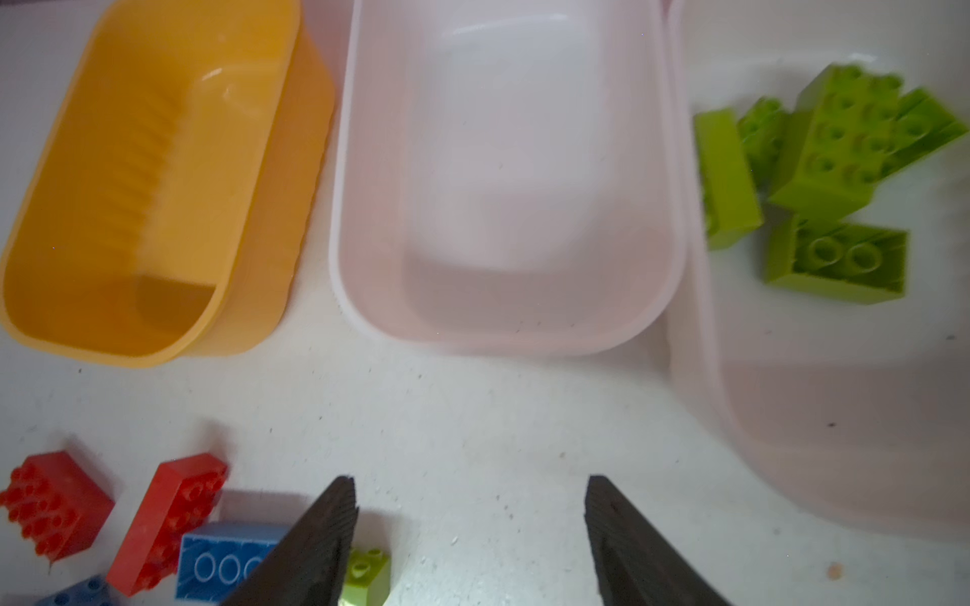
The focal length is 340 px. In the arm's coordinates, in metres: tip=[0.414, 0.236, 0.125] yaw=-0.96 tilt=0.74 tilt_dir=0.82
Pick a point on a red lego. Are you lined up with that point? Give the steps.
Red lego: at (187, 483)
Where the gripper would land if lowered vertically: (498, 441)
Gap right in the picture: about -0.182 m
Gap up in the picture: about -0.021 m
Picture right, in the arm's axes = (cos(yaw), sin(yaw)) = (cos(-0.96), sin(-0.96)) = (0.574, -0.819)
Picture up, in the arm's axes = (-sin(yaw), cos(yaw)) = (0.819, 0.574)
Move = gap right * picture right + gap up * picture up = -0.182 * (0.574, -0.819) + (-0.021) * (0.819, 0.574) = (-0.122, 0.137) m
New position = tip + move = (0.414, 0.236) + (-0.122, 0.137) = (0.292, 0.373) m
Length of the move = sqrt((-0.122)^2 + 0.137^2) = 0.183 m
Lined up (within 0.02 m)? 0.183 >= 0.02, so no
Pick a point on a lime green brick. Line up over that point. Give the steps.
Lime green brick: at (836, 148)
Where the gripper would land if lowered vertically: (498, 441)
Gap right in the picture: about 0.165 m
Gap up in the picture: about 0.126 m
Picture right, in the arm's axes = (cos(yaw), sin(yaw)) = (cos(-0.96), sin(-0.96)) = (0.574, -0.819)
Picture up, in the arm's axes = (-sin(yaw), cos(yaw)) = (0.819, 0.574)
Move = gap right * picture right + gap up * picture up = 0.165 * (0.574, -0.819) + 0.126 * (0.819, 0.574) = (0.198, -0.063) m
New position = tip + move = (0.414, 0.236) + (0.198, -0.063) = (0.612, 0.173) m
Length of the move = sqrt(0.198^2 + (-0.063)^2) = 0.208 m
Lined up before moving (within 0.02 m)? 0.208 >= 0.02, so no
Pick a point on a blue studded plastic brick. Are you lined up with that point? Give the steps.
Blue studded plastic brick: at (224, 548)
Where the gripper would land if lowered vertically: (498, 441)
Gap right in the picture: about -0.162 m
Gap up in the picture: about -0.057 m
Picture right, in the arm's axes = (cos(yaw), sin(yaw)) = (cos(-0.96), sin(-0.96)) = (0.574, -0.819)
Picture up, in the arm's axes = (-sin(yaw), cos(yaw)) = (0.819, 0.574)
Move = gap right * picture right + gap up * picture up = -0.162 * (0.574, -0.819) + (-0.057) * (0.819, 0.574) = (-0.140, 0.100) m
New position = tip + move = (0.414, 0.236) + (-0.140, 0.100) = (0.274, 0.336) m
Length of the move = sqrt((-0.140)^2 + 0.100^2) = 0.172 m
Lined up (within 0.02 m)? 0.172 >= 0.02, so no
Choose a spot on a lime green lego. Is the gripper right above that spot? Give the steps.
Lime green lego: at (732, 209)
Where the gripper would land if lowered vertically: (498, 441)
Gap right in the picture: about 0.125 m
Gap up in the picture: about 0.108 m
Picture right, in the arm's axes = (cos(yaw), sin(yaw)) = (cos(-0.96), sin(-0.96)) = (0.574, -0.819)
Picture up, in the arm's axes = (-sin(yaw), cos(yaw)) = (0.819, 0.574)
Move = gap right * picture right + gap up * picture up = 0.125 * (0.574, -0.819) + 0.108 * (0.819, 0.574) = (0.160, -0.040) m
New position = tip + move = (0.414, 0.236) + (0.160, -0.040) = (0.574, 0.196) m
Length of the move = sqrt(0.160^2 + (-0.040)^2) = 0.165 m
Lined up (within 0.02 m)? 0.165 >= 0.02, so no
